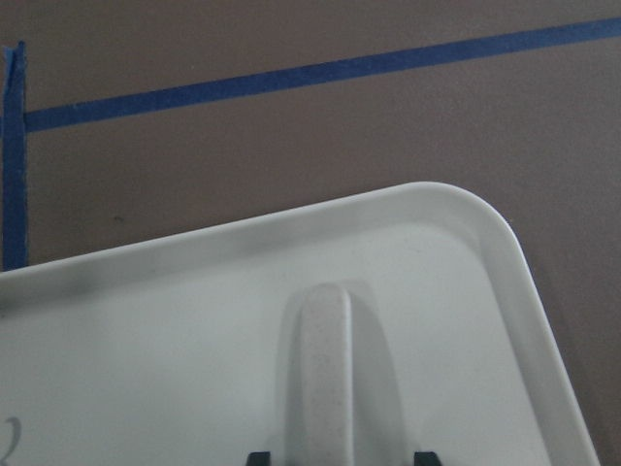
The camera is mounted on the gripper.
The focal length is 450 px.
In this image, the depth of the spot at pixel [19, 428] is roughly 15.5 cm.
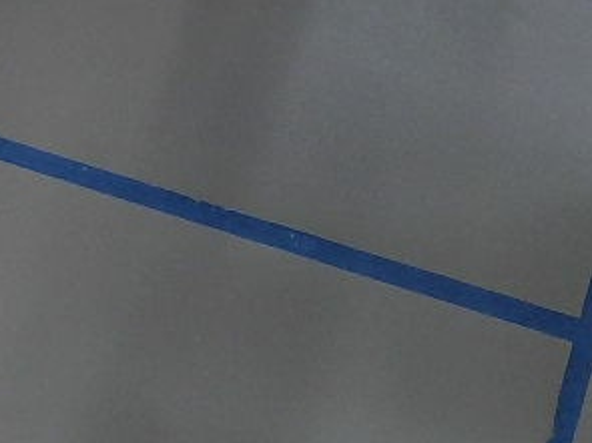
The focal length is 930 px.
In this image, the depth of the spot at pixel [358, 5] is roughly 40.8 cm.
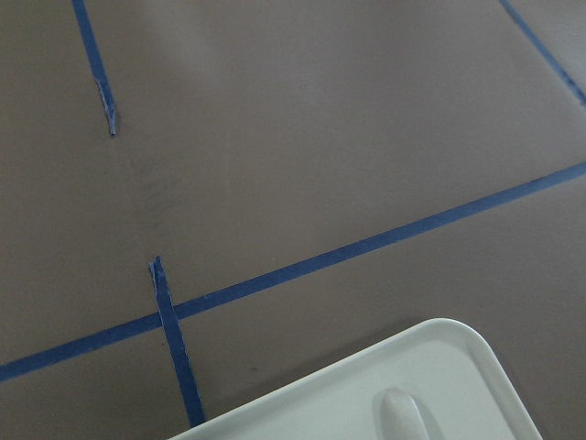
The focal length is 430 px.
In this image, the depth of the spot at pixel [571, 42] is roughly 41.5 cm.
